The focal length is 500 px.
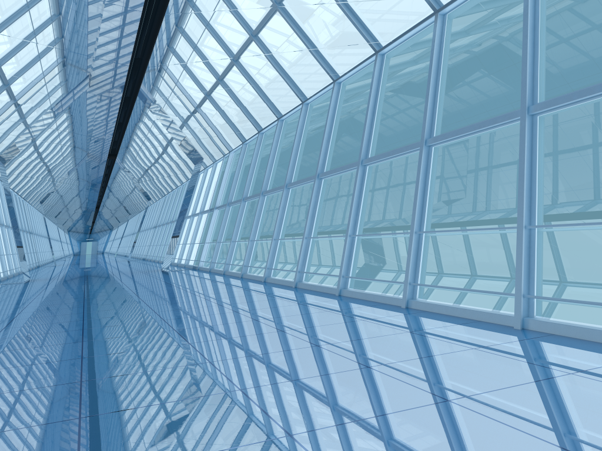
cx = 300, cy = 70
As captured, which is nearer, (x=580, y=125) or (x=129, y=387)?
(x=129, y=387)

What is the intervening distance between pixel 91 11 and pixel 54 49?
68.6 inches

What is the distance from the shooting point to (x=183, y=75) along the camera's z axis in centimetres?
850

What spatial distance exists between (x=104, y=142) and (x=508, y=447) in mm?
12334

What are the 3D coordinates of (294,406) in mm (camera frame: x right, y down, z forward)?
(-41, 2039, 3016)

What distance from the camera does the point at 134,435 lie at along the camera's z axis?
107 inches

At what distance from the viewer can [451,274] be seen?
39447mm

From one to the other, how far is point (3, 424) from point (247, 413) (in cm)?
149

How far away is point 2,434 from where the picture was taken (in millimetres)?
2846

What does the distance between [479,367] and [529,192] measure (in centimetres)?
234

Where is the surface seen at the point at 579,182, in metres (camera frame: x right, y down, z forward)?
(26.90, 10.81, 48.09)

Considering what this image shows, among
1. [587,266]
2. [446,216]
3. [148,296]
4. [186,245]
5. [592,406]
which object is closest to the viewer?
[592,406]

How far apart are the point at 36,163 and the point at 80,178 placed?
2.57 meters

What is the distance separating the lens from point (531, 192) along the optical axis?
5.44 m

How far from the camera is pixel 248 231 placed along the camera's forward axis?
1184 inches

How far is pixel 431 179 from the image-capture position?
41407 mm

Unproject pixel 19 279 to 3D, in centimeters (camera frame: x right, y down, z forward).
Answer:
(-964, 716, 1702)

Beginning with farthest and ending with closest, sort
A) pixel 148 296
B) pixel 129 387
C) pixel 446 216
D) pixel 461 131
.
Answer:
1. pixel 446 216
2. pixel 148 296
3. pixel 461 131
4. pixel 129 387

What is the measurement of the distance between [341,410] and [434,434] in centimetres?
62

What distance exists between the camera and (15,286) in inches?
611

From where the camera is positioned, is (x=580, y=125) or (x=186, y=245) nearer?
(x=186, y=245)

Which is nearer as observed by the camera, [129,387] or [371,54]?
[129,387]

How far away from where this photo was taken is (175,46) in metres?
7.03
